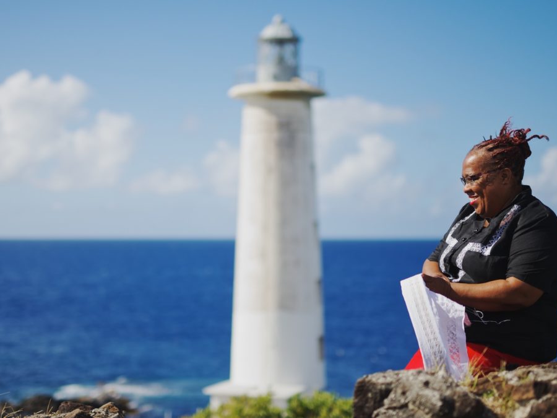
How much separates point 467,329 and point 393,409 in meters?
0.63

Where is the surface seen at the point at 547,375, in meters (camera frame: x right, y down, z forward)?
(1.21, 0.75, 3.47)

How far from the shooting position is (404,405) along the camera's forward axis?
3405 millimetres

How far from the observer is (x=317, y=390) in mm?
18806

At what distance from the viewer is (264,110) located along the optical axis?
63.1 ft

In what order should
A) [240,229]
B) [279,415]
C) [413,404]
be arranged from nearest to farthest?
[413,404] → [279,415] → [240,229]

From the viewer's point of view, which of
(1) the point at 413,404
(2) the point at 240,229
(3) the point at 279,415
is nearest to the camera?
(1) the point at 413,404

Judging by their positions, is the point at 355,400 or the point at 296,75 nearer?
the point at 355,400

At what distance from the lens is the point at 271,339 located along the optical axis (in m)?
18.7

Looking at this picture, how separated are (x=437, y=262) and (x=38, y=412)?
2.49 metres

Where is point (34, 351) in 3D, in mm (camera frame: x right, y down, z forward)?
(-18516, 10794, 57434)

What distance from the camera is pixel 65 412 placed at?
14.4 feet

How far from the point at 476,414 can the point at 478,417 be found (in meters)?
0.03

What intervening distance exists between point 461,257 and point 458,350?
45 cm

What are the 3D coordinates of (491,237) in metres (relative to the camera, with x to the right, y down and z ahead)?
(1.01, 0.14, 3.66)

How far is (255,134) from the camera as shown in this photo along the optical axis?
1918 centimetres

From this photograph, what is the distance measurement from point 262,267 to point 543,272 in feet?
51.3

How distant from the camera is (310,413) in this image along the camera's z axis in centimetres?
1611

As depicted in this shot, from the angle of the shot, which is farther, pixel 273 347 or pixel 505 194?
pixel 273 347

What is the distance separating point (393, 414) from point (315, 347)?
52.4 feet

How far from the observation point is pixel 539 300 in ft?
11.8

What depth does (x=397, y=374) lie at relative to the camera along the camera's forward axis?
354 cm

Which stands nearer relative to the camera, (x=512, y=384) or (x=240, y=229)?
(x=512, y=384)
